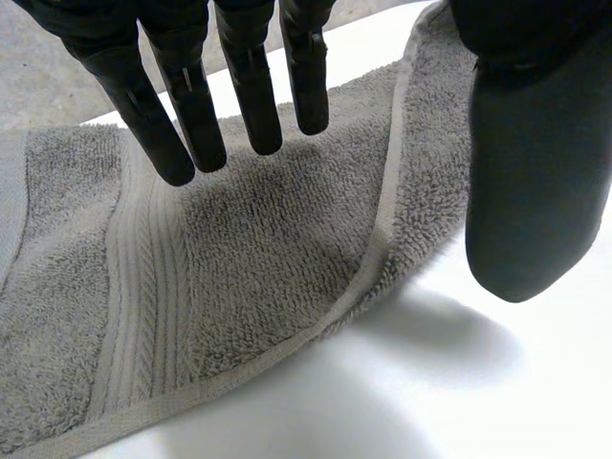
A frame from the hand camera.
I'm checking: point x=222, y=68 further than 40 centimeters from the camera?
Answer:
yes
Say the depth of point x=36, y=107. Roughly is fine.
Answer:
50 centimeters
What distance is point x=359, y=54 from the camera at? Roughly is fine.
Answer:
49 centimeters
So how far away from us is point x=214, y=87 in this picture? Roughly is fine.
Answer:
53 centimeters
